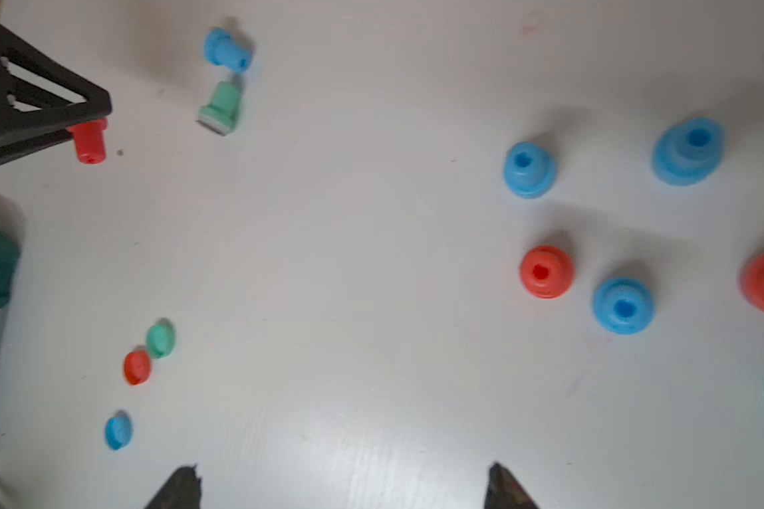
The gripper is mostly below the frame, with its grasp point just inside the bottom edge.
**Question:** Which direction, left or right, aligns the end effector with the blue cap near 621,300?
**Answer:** right

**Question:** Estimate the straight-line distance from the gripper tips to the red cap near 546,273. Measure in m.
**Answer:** about 0.172 metres

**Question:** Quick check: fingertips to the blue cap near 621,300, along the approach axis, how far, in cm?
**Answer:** about 11.7 centimetres

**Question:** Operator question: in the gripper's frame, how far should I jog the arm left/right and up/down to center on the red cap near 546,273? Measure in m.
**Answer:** right: 0.102 metres, then down: 0.026 metres

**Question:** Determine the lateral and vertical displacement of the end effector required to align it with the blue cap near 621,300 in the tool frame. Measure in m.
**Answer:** right: 0.131 metres, then down: 0.029 metres

